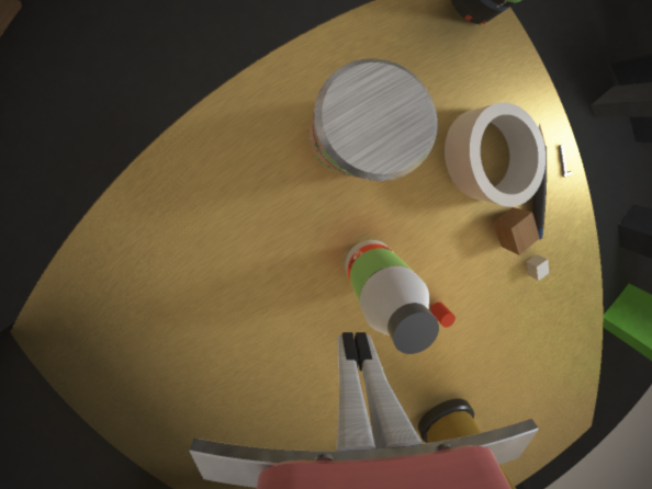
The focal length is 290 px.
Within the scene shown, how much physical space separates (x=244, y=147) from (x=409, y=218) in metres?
0.174

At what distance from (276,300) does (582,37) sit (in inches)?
68.46

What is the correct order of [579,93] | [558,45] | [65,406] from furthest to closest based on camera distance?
[579,93], [558,45], [65,406]

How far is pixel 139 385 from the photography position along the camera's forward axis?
1.025ft

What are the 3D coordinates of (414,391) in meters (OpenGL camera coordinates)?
(0.119, -0.198, -0.344)

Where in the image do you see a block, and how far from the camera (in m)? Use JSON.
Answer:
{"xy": [516, 230], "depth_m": 0.257}

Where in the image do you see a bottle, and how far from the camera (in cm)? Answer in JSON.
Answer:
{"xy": [392, 296], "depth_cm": 18.2}

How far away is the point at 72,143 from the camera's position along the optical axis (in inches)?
29.22

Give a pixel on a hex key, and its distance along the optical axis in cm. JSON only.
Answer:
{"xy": [563, 162], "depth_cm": 27.2}

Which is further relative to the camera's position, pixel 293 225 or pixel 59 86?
pixel 59 86

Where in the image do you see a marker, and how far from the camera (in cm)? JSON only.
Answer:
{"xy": [540, 197], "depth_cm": 27.1}

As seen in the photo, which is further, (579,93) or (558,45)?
(579,93)

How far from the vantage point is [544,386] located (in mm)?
385

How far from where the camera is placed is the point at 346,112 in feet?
0.484

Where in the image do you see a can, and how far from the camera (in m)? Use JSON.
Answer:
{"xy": [373, 121], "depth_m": 0.150}

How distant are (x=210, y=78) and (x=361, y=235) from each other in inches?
31.33

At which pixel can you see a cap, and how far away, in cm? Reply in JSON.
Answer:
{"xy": [442, 315], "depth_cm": 28.4}

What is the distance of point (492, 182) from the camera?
0.277m

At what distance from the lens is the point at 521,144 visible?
9.58 inches

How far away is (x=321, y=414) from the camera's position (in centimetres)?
34.2

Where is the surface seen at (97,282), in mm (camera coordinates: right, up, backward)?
(-273, -45, -270)

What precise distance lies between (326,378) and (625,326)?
74.49 inches

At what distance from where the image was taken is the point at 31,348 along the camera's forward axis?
0.287 metres
